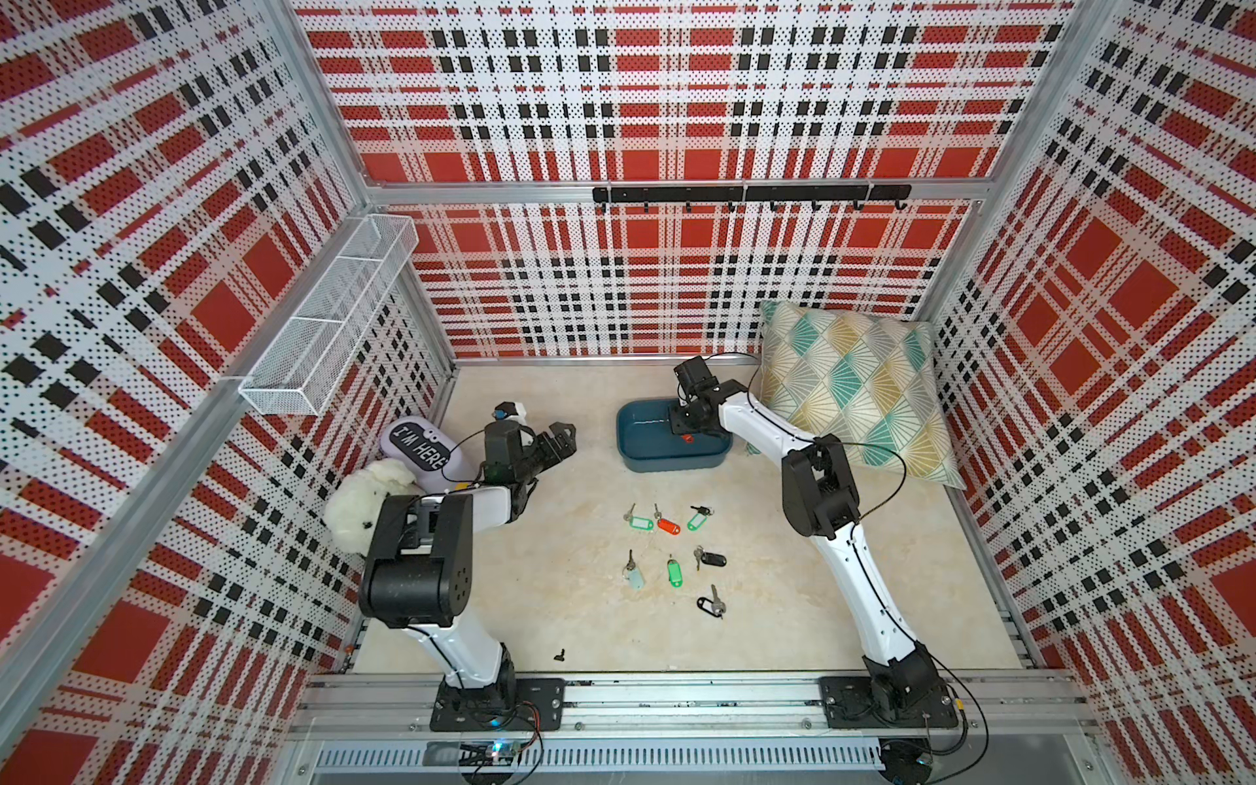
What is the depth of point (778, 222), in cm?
99.9
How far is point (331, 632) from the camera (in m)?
0.831
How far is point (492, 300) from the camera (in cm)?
115.2
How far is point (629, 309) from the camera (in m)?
1.186
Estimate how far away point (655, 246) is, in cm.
103.6
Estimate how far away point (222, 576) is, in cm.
62.5
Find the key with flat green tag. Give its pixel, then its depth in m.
(643, 524), 0.952 m
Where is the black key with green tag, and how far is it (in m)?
(697, 520), 0.957 m
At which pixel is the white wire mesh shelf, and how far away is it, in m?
(301, 369), 0.701 m
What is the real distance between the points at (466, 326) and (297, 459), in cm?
54.5
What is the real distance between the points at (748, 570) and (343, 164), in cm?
103.6
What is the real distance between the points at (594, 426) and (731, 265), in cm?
48.3
